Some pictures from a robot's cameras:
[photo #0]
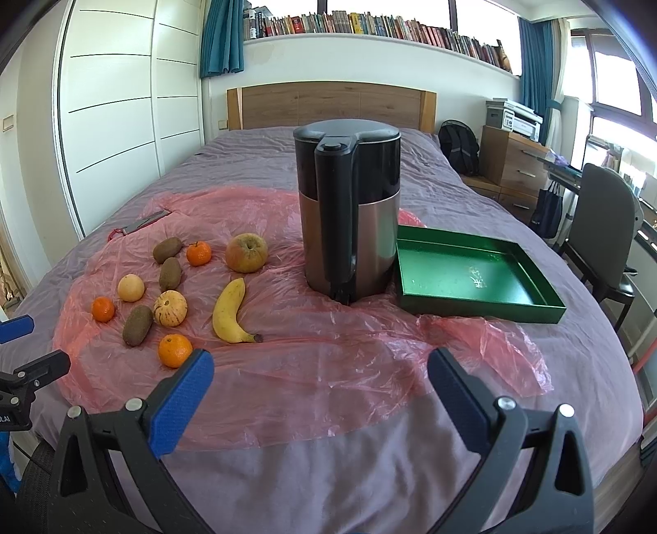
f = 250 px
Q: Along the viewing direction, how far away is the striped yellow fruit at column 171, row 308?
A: Depth: 30.9 cm.
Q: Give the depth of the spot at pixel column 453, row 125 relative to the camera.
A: It's 145.9 cm away.
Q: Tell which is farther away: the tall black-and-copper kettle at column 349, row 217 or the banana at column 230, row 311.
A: The banana is further.
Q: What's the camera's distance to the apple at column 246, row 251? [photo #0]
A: Depth: 39.6 cm.
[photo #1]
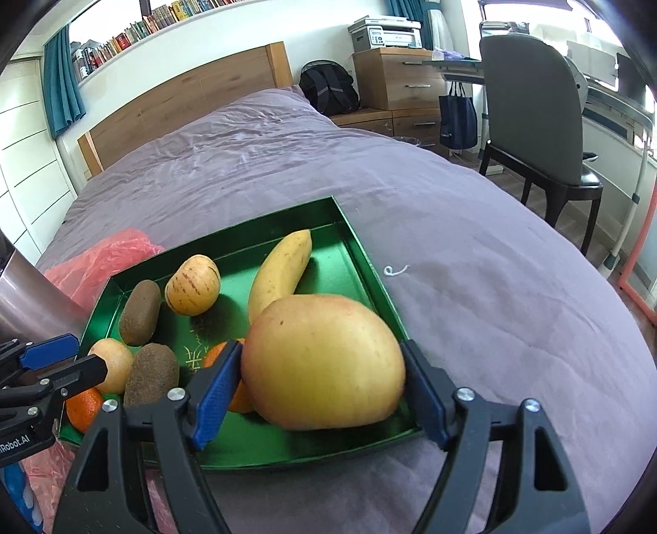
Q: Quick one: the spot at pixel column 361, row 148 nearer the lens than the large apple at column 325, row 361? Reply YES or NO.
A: NO.
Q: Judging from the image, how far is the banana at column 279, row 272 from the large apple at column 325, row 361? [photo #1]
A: Approximately 10.9 cm.
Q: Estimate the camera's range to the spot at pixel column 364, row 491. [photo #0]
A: Around 15.5 cm.
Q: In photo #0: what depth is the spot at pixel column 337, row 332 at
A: Approximately 29.6 cm.
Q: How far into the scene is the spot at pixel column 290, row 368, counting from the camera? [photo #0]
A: Roughly 25.5 cm from the viewpoint.
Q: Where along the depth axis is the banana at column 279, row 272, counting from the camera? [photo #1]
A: That's 18.2 cm.
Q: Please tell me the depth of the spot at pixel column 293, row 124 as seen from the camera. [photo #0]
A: Looks like 161.7 cm.
